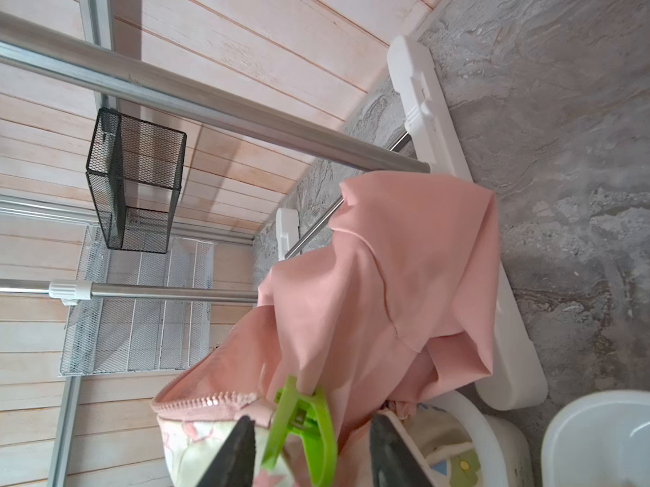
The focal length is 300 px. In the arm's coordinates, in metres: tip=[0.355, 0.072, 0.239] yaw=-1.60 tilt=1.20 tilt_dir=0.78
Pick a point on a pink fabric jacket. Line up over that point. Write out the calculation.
Pink fabric jacket: pixel (363, 301)
Going straight down, the gripper lands at: (614, 386)
Gap right in the picture ≈ -0.027 m
Gap up in the picture ≈ 0.044 m
Picture right, in the arm's axes = (cos(yaw), sin(yaw)) = (cos(-1.60), sin(-1.60)) = (-0.029, -1.000)
Picture up, in the arm's axes = (-sin(yaw), cos(yaw)) = (1.000, -0.029)
Move = gap right × picture right + gap up × picture up = -0.027 × (-0.029, -1.000) + 0.044 × (1.000, -0.029) = (0.045, 0.026) m
Goal = tip + move = (0.355, 0.072) + (0.045, 0.026) = (0.400, 0.098) m
Distance to move = √(0.045² + 0.026²) = 0.052 m
Already lined up (within 0.02 m)? 0.052 ≥ 0.02, so no
